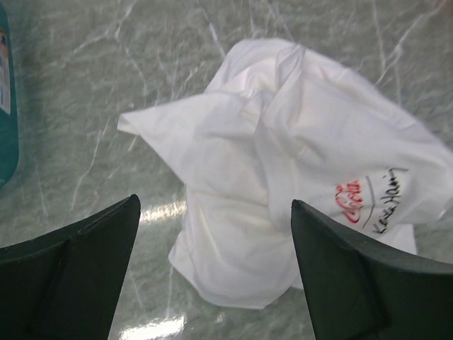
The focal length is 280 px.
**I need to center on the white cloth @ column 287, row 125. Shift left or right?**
right

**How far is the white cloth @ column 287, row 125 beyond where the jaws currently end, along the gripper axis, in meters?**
0.104

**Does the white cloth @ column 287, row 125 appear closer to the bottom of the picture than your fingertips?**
no

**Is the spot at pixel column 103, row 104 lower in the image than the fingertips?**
no

